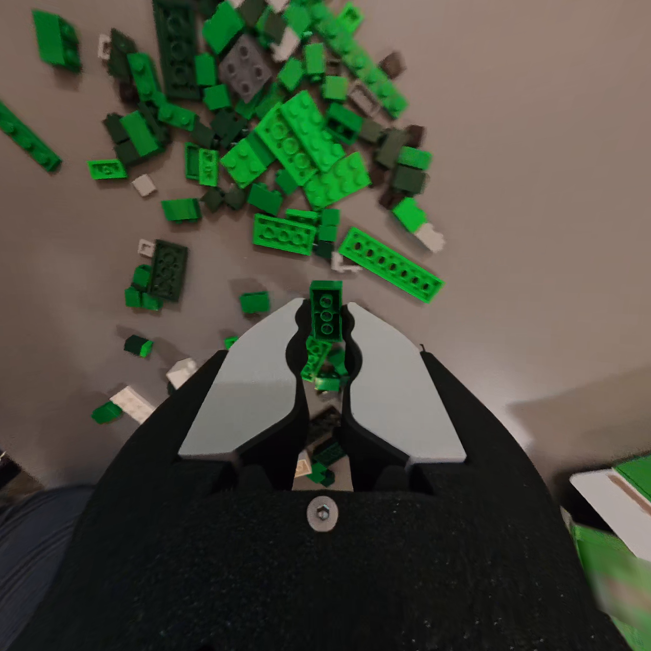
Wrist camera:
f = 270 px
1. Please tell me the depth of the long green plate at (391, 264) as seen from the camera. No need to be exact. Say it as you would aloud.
sixteen centimetres
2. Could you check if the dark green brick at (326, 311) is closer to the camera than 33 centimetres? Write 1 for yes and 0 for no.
1
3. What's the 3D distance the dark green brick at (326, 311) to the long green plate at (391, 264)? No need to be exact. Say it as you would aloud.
five centimetres
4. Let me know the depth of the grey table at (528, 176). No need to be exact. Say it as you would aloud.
fourteen centimetres
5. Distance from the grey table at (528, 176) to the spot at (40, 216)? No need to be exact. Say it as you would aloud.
twenty-six centimetres
